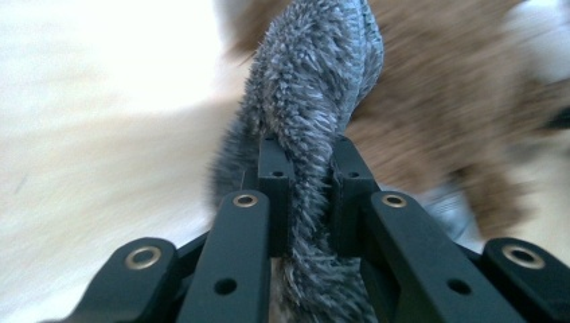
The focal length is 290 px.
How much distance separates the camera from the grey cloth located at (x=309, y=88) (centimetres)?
9.9 cm
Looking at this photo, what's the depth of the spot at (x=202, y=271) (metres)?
0.054 m
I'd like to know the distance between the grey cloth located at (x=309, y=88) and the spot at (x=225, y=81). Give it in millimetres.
164 mm
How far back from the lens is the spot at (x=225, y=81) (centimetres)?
24.5 cm
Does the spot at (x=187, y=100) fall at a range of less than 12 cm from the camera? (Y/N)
N
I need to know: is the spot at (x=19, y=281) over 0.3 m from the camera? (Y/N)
N
